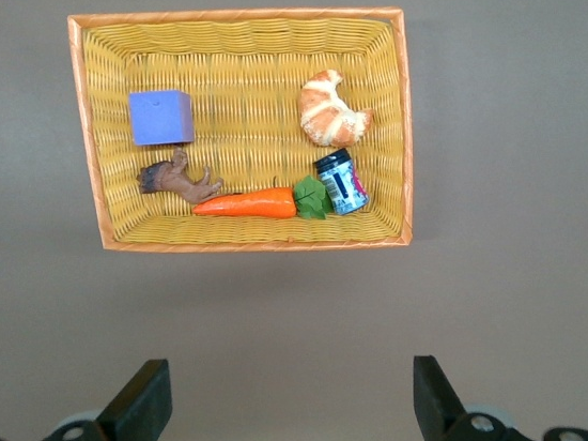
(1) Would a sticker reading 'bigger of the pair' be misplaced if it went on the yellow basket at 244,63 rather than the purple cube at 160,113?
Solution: No.
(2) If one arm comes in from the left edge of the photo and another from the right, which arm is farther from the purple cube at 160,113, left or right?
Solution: Right.
